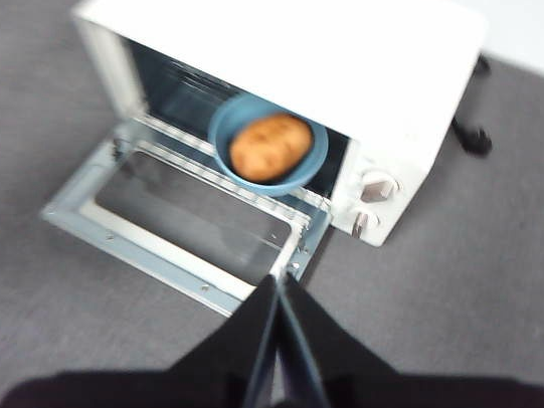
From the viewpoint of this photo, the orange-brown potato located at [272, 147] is 45.6 cm away.
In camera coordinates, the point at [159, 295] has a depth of 52.6 cm.
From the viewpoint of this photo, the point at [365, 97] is 40.4 cm away.
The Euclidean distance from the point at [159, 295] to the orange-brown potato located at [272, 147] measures 21.9 cm.
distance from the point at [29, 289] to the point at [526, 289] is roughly 57.8 cm
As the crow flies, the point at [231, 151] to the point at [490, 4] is 45.7 cm.
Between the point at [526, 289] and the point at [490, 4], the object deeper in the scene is the point at [490, 4].
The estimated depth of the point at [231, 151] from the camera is 47.5 cm.
